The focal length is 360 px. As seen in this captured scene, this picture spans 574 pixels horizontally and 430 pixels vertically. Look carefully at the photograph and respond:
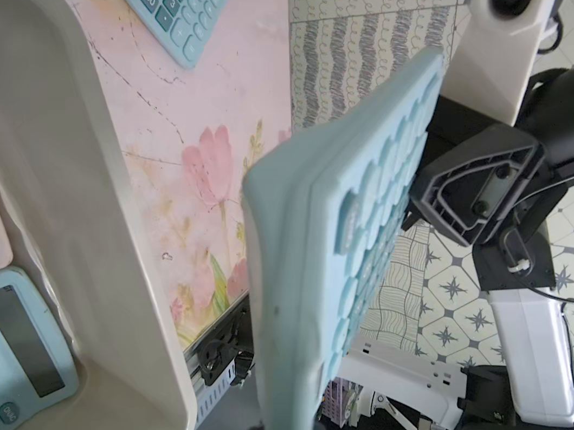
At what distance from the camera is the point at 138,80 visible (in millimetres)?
377

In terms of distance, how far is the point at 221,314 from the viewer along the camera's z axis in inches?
21.87

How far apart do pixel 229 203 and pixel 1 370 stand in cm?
33.3

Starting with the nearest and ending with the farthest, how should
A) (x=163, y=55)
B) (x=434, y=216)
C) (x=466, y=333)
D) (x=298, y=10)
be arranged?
(x=434, y=216) < (x=163, y=55) < (x=298, y=10) < (x=466, y=333)

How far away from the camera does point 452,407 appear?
0.437 metres

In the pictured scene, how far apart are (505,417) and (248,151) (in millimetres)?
475

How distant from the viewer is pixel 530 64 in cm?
20.9

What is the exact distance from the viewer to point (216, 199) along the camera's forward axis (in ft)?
1.684

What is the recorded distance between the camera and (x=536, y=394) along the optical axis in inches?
14.94

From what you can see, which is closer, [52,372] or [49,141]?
[49,141]

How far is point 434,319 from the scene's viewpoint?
781 mm

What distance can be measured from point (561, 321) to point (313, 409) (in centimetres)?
36.9

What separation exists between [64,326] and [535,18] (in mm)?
358

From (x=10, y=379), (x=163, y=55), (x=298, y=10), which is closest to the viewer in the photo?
(x=10, y=379)

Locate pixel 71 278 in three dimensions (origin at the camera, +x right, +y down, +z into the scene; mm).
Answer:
(-152, 43, 254)

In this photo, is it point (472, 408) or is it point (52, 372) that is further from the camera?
point (472, 408)

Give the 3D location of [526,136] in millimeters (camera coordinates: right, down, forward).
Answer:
(130, -39, 203)

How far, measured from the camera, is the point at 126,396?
0.966ft

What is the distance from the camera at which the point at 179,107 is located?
431 millimetres

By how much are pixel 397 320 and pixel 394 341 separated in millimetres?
60

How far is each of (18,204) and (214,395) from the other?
1.376 feet

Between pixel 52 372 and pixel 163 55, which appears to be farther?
pixel 163 55

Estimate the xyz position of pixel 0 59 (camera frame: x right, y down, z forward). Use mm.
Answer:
(-139, -70, 181)
